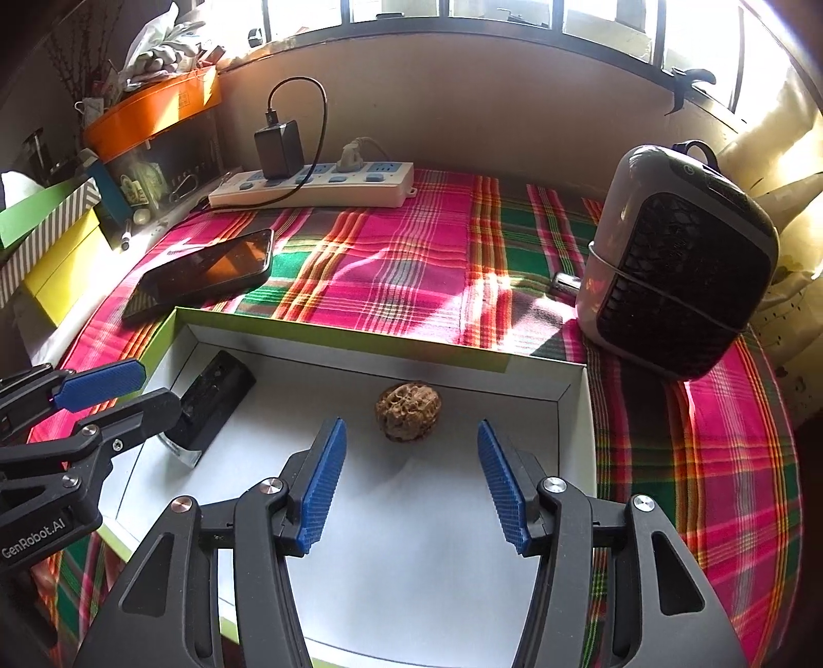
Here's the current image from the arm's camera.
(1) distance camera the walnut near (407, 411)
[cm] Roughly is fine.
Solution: 13 cm.
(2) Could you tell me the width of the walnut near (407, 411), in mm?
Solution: 28 mm.
